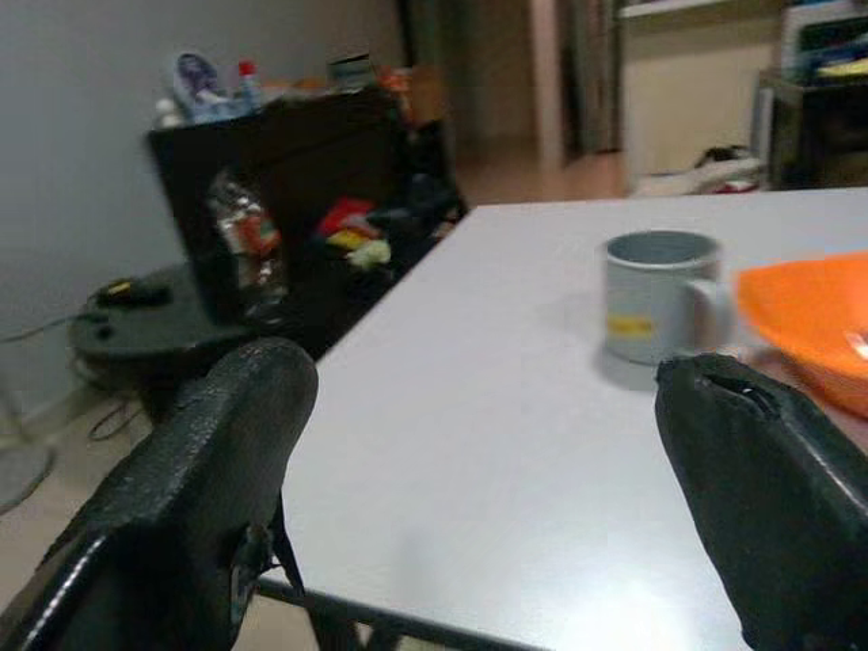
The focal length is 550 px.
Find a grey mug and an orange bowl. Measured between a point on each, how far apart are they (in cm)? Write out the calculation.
Grey mug: pixel (667, 305), depth ≈ 36.3 cm
Orange bowl: pixel (827, 297), depth ≈ 37.6 cm
Gap in the image plane ≈ 11.6 cm
Depth gap = 37.6 − 36.3 = 1.3 cm
Straight-line distance = √(gap in the image plane² + depth gap²) = √(11.6² + 1.3²) = 11.7 cm
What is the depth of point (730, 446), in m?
0.076
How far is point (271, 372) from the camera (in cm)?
8.4
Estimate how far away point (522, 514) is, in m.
0.288
